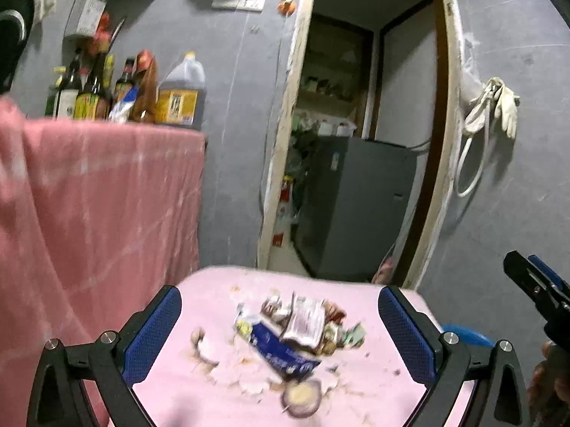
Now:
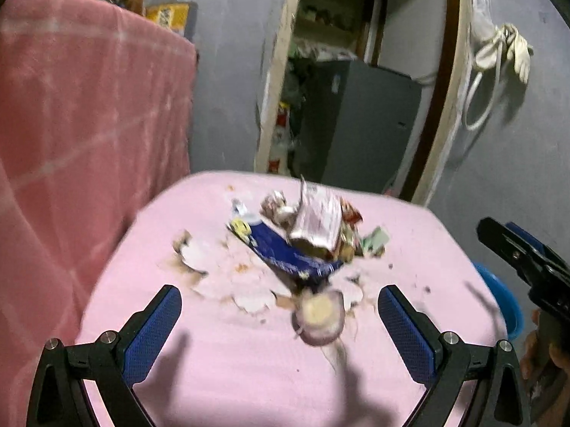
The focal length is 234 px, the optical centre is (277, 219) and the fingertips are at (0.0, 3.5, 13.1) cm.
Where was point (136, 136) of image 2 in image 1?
[155, 237]
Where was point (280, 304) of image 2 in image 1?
[273, 389]
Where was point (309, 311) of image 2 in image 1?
[294, 394]
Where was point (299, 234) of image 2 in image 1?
[290, 335]
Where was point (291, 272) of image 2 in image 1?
[281, 368]
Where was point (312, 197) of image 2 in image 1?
[301, 307]
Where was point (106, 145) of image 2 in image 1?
[133, 254]
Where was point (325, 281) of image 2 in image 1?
[308, 373]
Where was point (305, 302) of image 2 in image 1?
[291, 388]
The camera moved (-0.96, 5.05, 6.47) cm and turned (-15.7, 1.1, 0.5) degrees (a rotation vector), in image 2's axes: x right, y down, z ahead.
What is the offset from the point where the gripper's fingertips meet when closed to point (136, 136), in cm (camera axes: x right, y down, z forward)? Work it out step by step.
Match in image 1: (155, 237)
Lens distortion: too large to triangulate
Depth ~ 25.0 cm
Right of the camera ~ -18.4 cm
Down from the camera ~ -10.9 cm
From the fingertips = (right, down, depth) - fingertips = (-18.4, -10.9, 25.0) - (0.0, 3.5, 13.1) = (-18.4, -14.4, 11.9) cm
Would closing now pinch that exact spot? no
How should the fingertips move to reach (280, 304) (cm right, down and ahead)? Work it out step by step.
Match in image 1: (273, 389)
Lens distortion: noticeable, but triangulation still works here
Corrected for the turn = (273, 389) rotated by (15.7, -1.1, -0.5) degrees = (270, 306)
Disparity in x = 270 - 280 = -10 px
Pixels from centre = 270 - 277 = -7 px
Depth = (focal length * move right - pixels from centre * move ahead) / disparity = (234 * (-0.96) - (-7) * 6.47) / (-10) = (-224.64 - (-45.29)) / (-10) = -179.35 / (-10) = 17.9 cm
Right of the camera ~ 0.2 cm
Down from the camera ~ 6.9 cm
From the fingertips = (right, down, depth) - fingertips = (0.2, 6.9, 17.9) - (0.0, 3.5, 13.1) = (0.2, 3.4, 4.8) cm
Would closing now pinch that exact spot? no
